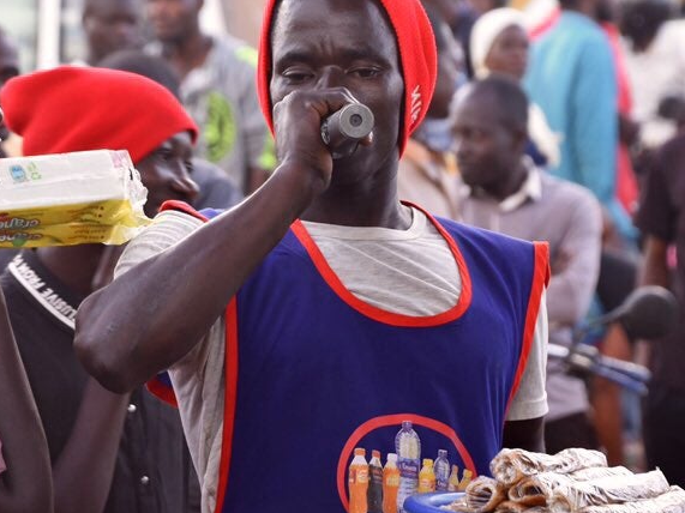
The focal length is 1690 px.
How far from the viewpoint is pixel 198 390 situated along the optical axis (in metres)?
2.59

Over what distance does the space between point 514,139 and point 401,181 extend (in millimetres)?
718

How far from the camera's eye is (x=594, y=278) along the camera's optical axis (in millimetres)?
6253

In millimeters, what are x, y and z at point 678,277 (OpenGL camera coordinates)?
(1260, -79, -6324)

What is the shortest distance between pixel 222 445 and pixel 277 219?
1.17ft

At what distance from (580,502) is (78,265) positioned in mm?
1435

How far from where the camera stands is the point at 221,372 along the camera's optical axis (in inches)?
101

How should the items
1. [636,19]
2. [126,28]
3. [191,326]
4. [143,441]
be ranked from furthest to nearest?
1. [636,19]
2. [126,28]
3. [143,441]
4. [191,326]

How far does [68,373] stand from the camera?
3.39 metres

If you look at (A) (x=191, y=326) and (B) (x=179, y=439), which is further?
(B) (x=179, y=439)

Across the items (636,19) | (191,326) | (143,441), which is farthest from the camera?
(636,19)

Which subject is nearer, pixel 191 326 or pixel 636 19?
pixel 191 326

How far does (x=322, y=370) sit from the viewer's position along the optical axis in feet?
8.27

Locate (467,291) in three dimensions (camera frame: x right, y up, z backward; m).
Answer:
(0.20, -0.06, -2.67)

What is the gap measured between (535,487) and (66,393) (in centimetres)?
125

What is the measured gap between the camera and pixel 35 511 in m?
2.68

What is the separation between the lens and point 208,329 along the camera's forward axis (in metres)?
2.43

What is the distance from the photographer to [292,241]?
262 centimetres

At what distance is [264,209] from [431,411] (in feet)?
1.34

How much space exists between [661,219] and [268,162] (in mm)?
1871

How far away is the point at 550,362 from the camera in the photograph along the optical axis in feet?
18.3

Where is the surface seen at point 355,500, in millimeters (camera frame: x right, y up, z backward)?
(20, -363, -2509)

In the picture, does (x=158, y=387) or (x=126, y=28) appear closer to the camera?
(x=158, y=387)
